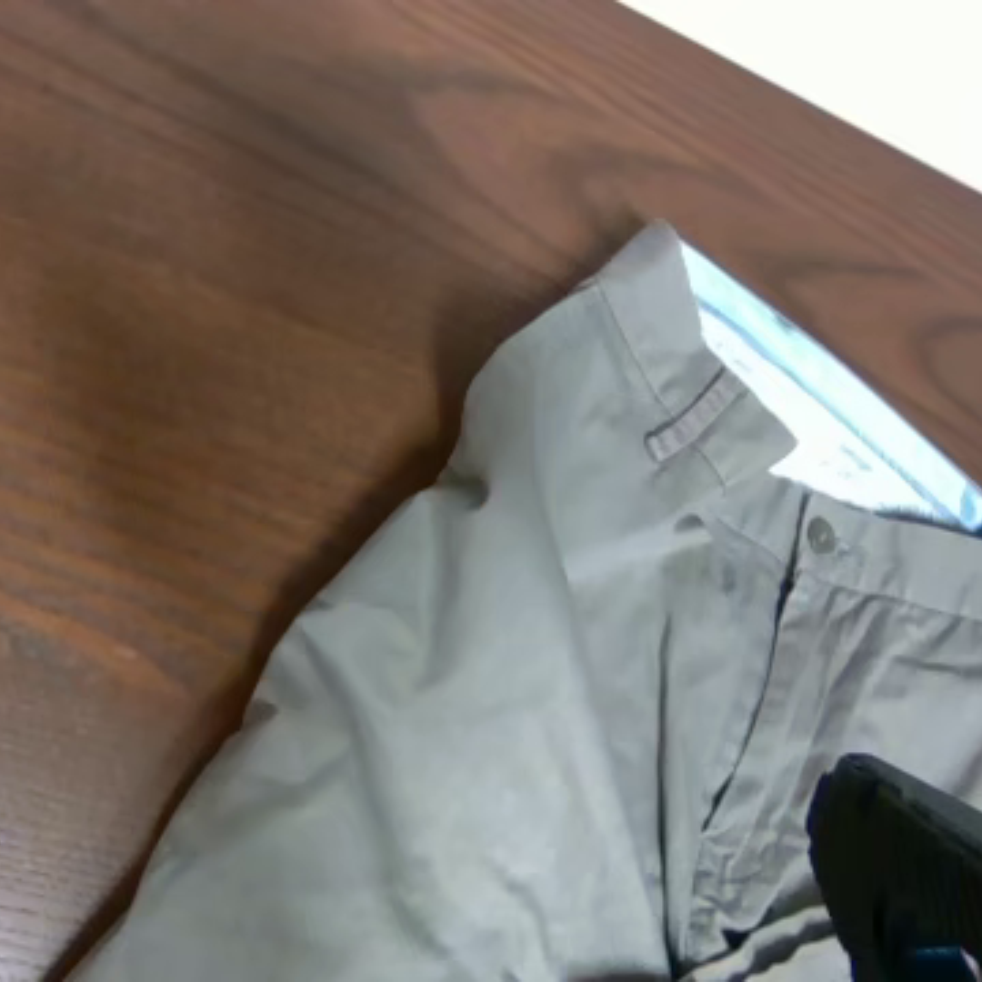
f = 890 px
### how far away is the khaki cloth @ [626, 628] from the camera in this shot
34.0 cm.

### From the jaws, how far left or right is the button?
Looks like 18.1 cm to the right.

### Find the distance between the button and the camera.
That's 38.1 cm.

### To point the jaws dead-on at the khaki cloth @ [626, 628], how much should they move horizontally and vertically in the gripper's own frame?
Move 8.6 cm to the right and 12.4 cm down.

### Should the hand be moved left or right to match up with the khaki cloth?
My answer: right.

